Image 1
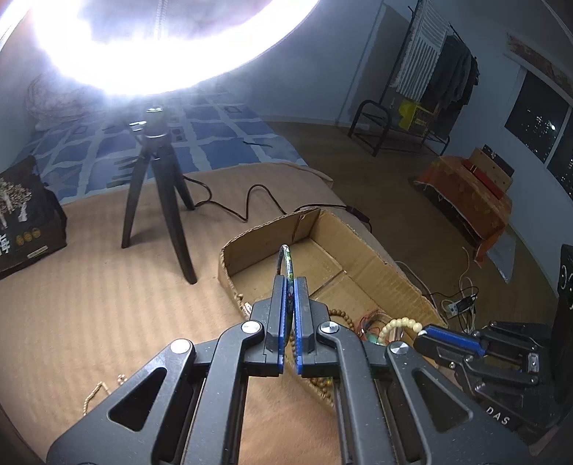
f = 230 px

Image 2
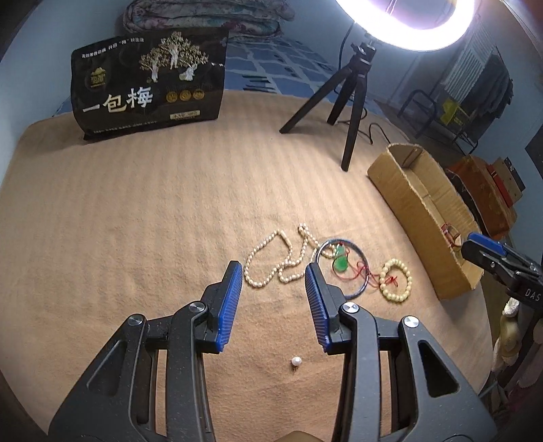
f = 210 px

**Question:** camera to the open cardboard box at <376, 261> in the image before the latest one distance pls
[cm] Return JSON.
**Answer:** {"estimate_cm": 27.8}

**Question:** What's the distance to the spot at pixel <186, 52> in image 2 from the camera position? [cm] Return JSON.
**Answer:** {"estimate_cm": 20.1}

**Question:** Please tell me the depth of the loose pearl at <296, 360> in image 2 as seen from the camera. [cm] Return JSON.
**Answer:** {"estimate_cm": 15.1}

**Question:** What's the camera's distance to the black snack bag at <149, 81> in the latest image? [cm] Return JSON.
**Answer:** {"estimate_cm": 20.6}

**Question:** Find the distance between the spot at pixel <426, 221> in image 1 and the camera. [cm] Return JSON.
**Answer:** {"estimate_cm": 112.9}

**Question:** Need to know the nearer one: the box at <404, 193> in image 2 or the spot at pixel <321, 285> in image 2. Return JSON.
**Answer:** {"estimate": "spot at pixel <321, 285> in image 2"}

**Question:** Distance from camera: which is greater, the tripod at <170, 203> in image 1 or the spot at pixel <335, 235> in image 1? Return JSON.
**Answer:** {"estimate": "spot at pixel <335, 235> in image 1"}

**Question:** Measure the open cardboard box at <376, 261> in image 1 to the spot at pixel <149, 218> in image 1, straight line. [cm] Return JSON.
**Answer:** {"estimate_cm": 33.5}

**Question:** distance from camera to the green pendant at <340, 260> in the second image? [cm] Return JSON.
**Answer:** {"estimate_cm": 22.2}

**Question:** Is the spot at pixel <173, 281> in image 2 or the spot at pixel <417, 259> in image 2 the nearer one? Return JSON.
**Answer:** {"estimate": "spot at pixel <173, 281> in image 2"}

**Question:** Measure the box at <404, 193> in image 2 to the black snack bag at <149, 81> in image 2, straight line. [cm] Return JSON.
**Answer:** {"estimate_cm": 38.7}

